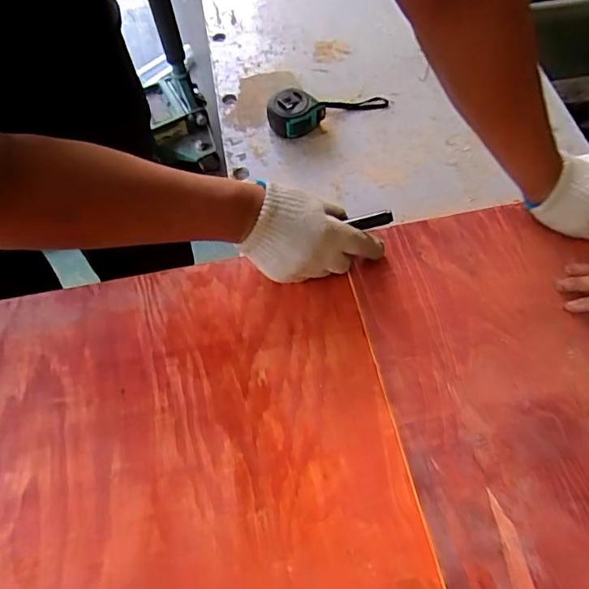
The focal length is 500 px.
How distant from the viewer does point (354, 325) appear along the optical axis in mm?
538

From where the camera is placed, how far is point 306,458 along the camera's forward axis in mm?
471

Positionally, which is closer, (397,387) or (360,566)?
(360,566)

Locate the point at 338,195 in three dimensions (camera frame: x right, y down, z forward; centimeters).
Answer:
(5.8, -13.0, 65.1)

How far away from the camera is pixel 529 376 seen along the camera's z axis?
0.50 meters

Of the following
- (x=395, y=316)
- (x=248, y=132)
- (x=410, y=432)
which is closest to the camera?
(x=410, y=432)

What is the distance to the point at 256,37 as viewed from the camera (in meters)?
0.80

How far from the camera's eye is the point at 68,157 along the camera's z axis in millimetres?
400

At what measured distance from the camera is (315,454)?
472 mm

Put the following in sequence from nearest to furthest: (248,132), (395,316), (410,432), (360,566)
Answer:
(360,566), (410,432), (395,316), (248,132)

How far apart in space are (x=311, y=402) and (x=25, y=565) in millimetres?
287

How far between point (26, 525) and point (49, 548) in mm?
30

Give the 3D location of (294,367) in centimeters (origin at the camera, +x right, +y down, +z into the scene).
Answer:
(0.0, 7.5, 51.5)

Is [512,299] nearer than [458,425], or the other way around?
[458,425]

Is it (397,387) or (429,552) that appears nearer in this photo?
(429,552)

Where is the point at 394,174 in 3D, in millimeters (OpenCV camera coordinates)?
(134, -162, 666)

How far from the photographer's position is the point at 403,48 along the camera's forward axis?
2.615ft

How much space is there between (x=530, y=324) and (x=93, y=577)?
482 millimetres

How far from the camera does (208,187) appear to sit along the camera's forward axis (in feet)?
1.54

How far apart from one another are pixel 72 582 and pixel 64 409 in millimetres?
154

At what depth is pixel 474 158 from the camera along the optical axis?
0.68m

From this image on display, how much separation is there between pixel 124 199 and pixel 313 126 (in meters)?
0.36

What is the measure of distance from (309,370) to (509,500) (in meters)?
0.22
